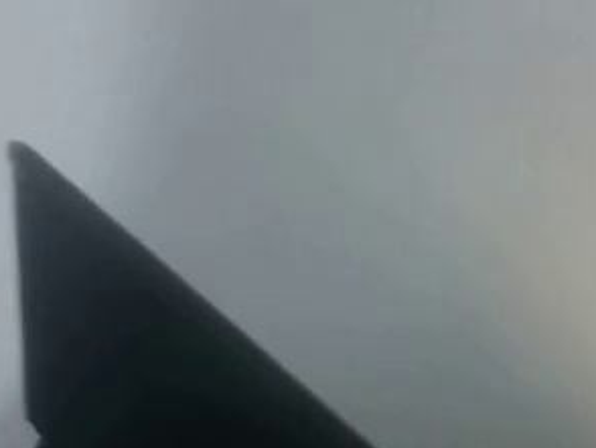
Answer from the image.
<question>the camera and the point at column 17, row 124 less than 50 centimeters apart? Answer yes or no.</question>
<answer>Yes.</answer>
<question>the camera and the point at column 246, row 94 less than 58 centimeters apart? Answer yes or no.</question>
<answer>Yes.</answer>
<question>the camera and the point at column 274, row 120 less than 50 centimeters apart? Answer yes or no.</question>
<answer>Yes.</answer>
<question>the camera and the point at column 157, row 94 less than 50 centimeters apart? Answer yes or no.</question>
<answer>Yes.</answer>
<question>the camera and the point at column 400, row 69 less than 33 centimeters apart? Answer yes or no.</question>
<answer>Yes.</answer>
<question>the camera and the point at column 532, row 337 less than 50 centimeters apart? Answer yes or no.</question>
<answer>Yes.</answer>
